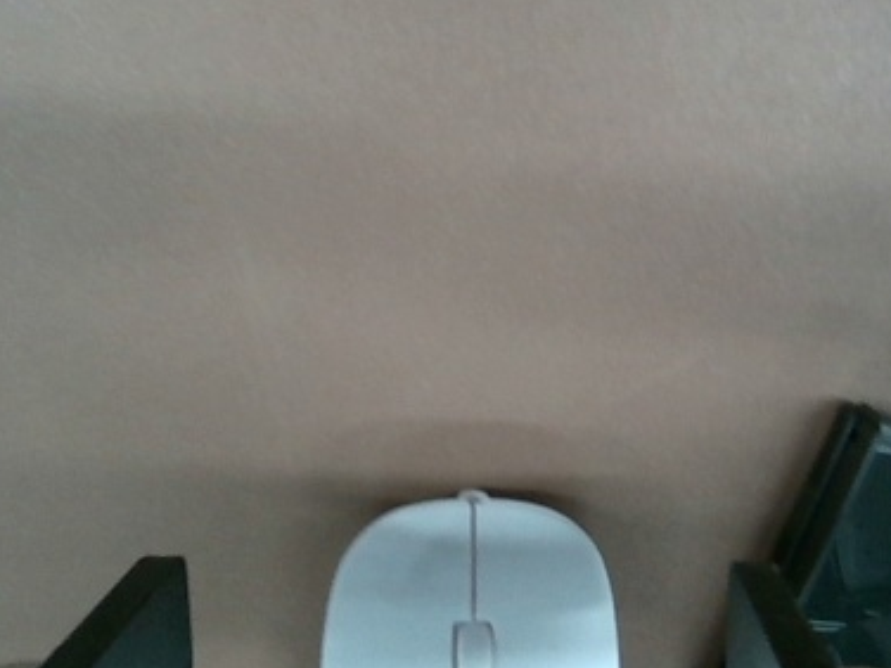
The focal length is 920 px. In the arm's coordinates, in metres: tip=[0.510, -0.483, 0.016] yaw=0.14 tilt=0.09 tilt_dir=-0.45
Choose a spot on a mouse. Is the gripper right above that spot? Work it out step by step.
Mouse: pixel (468, 664)
Where the gripper would land: (459, 605)
Error right in the picture ~ 0.002 m
Error up in the picture ~ -0.010 m
Picture right, in the arm's axes = (cos(yaw), sin(yaw)) = (cos(0.14), sin(0.14)) = (0.990, 0.140)
Picture up, in the arm's axes = (-sin(yaw), cos(yaw)) = (-0.140, 0.990)
Move = error right * picture right + error up * picture up = 0.002 * (0.990, 0.140) + (-0.010) * (-0.140, 0.990) = (0.003, -0.010) m
New position = tip + move = (0.510, -0.483) + (0.003, -0.010) = (0.513, -0.493) m
Length of the move = sqrt(0.003**2 + (-0.010)**2) = 0.010 m
Lined up (within 0.02 m)? 0.010 < 0.02, so yes
